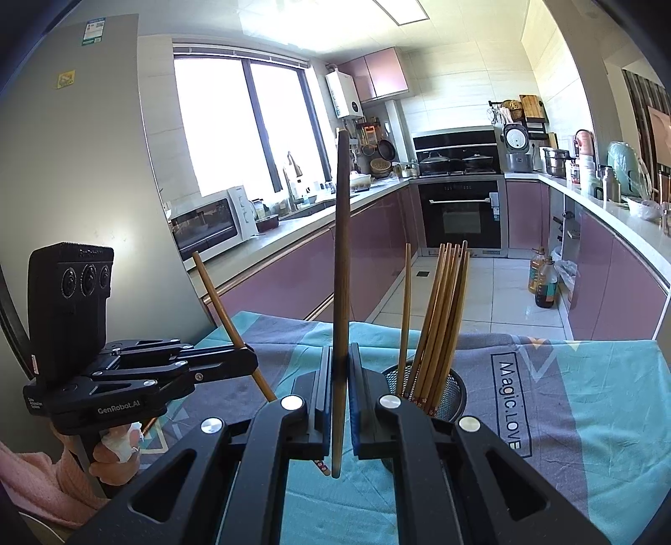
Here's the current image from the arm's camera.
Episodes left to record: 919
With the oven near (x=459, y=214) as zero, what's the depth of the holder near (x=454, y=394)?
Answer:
about -6.2ft
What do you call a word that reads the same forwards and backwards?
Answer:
A palindrome
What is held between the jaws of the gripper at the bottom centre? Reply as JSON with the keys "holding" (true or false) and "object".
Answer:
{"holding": true, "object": "wooden stick, like a chopstick"}
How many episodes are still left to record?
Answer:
There are 919 episodes left to record.
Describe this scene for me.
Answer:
This is a bright kitchen with purple cabinets, pale counters and a large window on the left. In front is a table covered by a teal and grey-purple cloth, where wooden sticks stand in a dark mesh container. Two black grippers reach in over the table, and a person's hand is visible at the left.
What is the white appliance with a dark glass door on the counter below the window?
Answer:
A microwave
